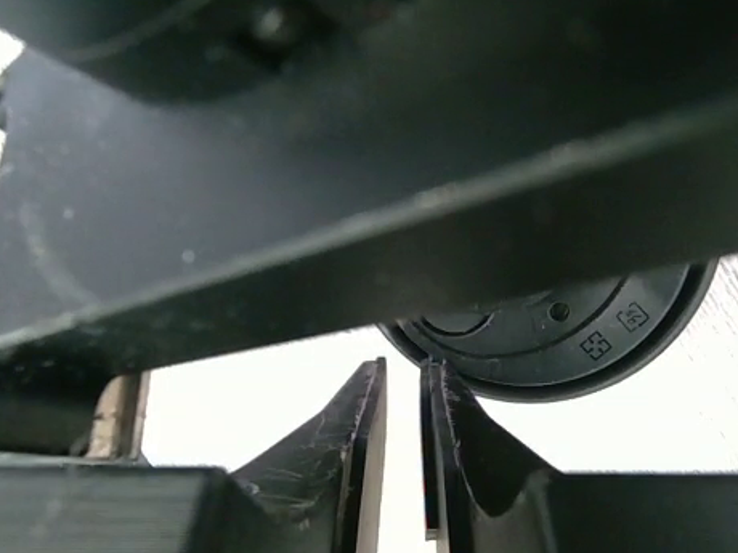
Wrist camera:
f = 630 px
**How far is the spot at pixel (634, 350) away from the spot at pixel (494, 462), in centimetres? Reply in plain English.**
Between the spot at pixel (634, 350) and the spot at pixel (494, 462), the distance is 7.5 centimetres.

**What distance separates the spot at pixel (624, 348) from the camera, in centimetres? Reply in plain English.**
In camera coordinates, the spot at pixel (624, 348) has a depth of 13.7 centimetres.

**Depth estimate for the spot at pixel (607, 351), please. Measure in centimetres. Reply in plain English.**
In this image, the depth of the spot at pixel (607, 351) is roughly 13.7 centimetres.

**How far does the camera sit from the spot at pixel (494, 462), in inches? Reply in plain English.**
The estimated depth of the spot at pixel (494, 462) from the camera is 3.1 inches.

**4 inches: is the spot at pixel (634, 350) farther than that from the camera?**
yes

